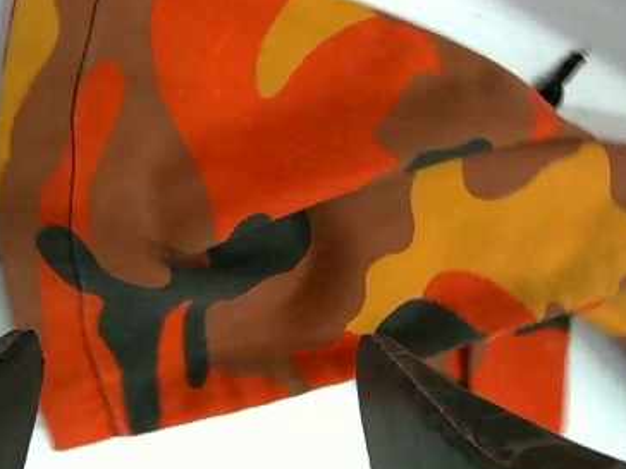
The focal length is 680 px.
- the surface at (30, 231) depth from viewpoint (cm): 19.6
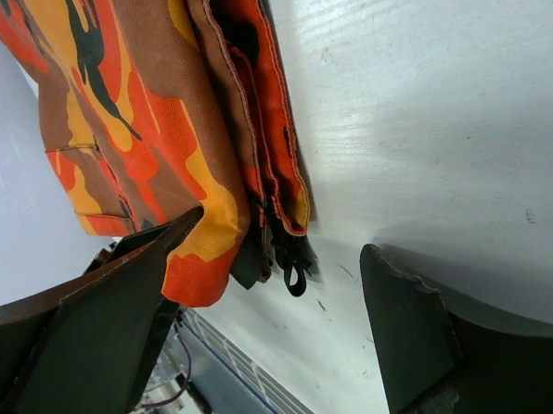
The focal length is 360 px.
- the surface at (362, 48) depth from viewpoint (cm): 11.2
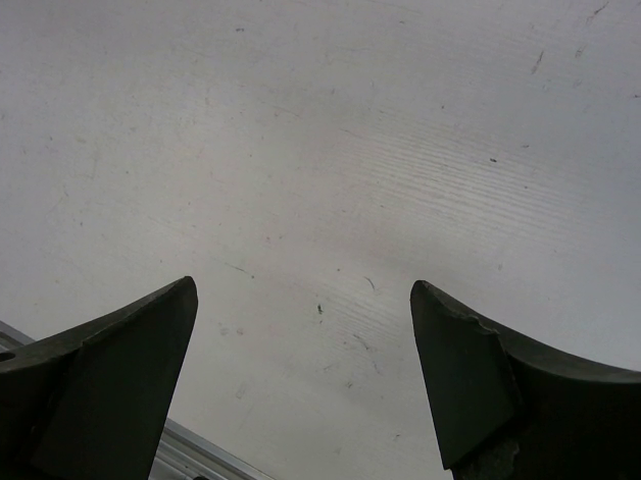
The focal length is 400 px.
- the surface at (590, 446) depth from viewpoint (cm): 5.6
